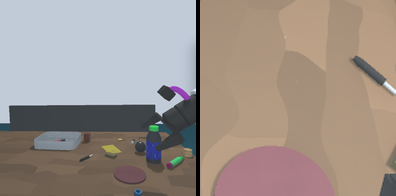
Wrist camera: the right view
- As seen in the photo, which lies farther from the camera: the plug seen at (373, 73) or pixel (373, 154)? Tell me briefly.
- The plug seen at (373, 73) is the more distant one.
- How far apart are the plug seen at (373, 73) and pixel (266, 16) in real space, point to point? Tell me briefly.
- 126 mm
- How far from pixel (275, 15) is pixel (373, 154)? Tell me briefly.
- That's roughly 177 mm.
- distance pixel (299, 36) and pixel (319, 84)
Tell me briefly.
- About 62 mm.
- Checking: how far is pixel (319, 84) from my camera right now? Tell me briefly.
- That's 304 mm.
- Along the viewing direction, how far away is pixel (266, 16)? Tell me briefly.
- 337 mm or so.
